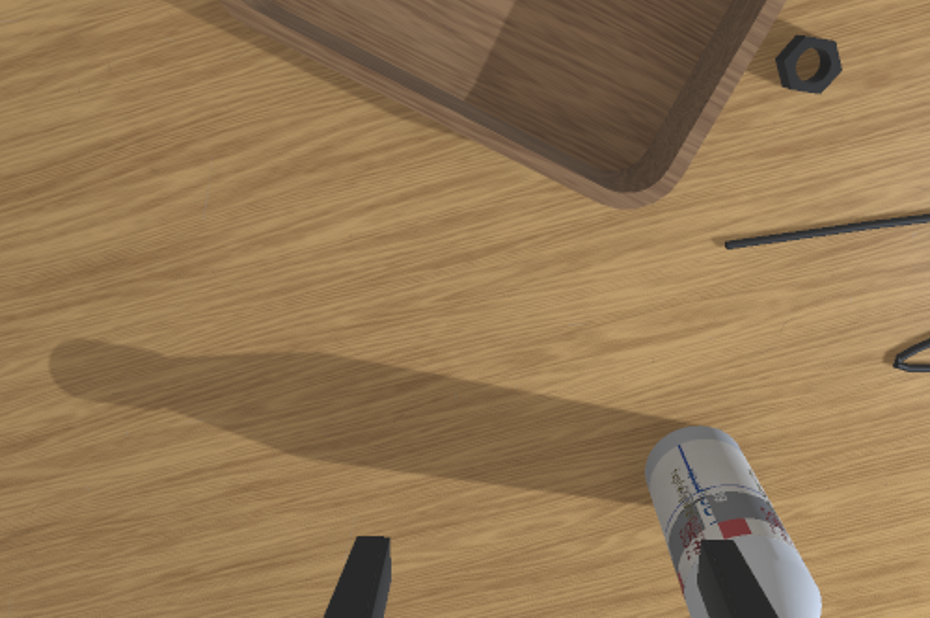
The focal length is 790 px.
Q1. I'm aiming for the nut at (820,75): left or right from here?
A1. Right.

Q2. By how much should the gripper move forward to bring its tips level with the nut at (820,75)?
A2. 265 mm.

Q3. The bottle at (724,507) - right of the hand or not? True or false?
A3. True.

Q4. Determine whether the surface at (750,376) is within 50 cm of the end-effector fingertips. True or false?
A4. True.

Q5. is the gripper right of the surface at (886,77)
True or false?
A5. False.

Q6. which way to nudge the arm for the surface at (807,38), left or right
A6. Right.

